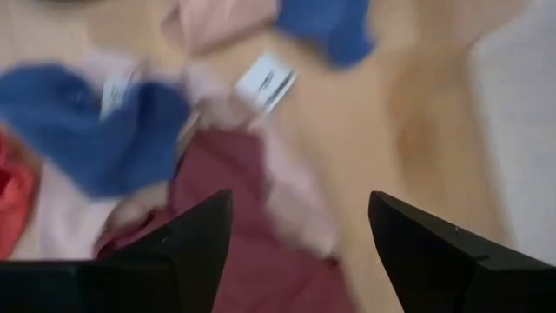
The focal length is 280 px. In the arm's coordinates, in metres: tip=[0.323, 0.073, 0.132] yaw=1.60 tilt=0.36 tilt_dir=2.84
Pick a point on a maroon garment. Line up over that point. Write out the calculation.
Maroon garment: pixel (276, 281)
Going straight down, the gripper lands at: (270, 174)
Gap right in the picture ≈ 0.003 m
Gap up in the picture ≈ -0.080 m
Picture right, in the arm's axes = (cos(yaw), sin(yaw)) = (cos(1.60), sin(1.60)) = (-0.029, 1.000)
Picture up, in the arm's axes = (-sin(yaw), cos(yaw)) = (-1.000, -0.029)
Move = gap right · picture right + gap up · picture up = 0.003 · (-0.029, 1.000) + (-0.080) · (-1.000, -0.029) = (0.080, 0.005) m
Target = tip + move = (0.323, 0.073) + (0.080, 0.005) = (0.403, 0.078) m
Length of the move = √(0.080² + 0.005²) = 0.080 m
Lined up before the move (within 0.02 m)? 0.080 ≥ 0.02, so no
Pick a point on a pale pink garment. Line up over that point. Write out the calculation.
Pale pink garment: pixel (203, 23)
Going straight down, the gripper lands at: (270, 174)
Gap right in the picture ≈ -0.055 m
Gap up in the picture ≈ 0.128 m
Picture right, in the arm's axes = (cos(yaw), sin(yaw)) = (cos(1.60), sin(1.60)) = (-0.029, 1.000)
Picture up, in the arm's axes = (-sin(yaw), cos(yaw)) = (-1.000, -0.029)
Move = gap right · picture right + gap up · picture up = -0.055 · (-0.029, 1.000) + 0.128 · (-1.000, -0.029) = (-0.126, -0.059) m
Target = tip + move = (0.323, 0.073) + (-0.126, -0.059) = (0.197, 0.014) m
Length of the move = √((-0.126)² + (-0.059)²) = 0.139 m
Lined up before the move (within 0.02 m)? 0.139 ≥ 0.02, so no
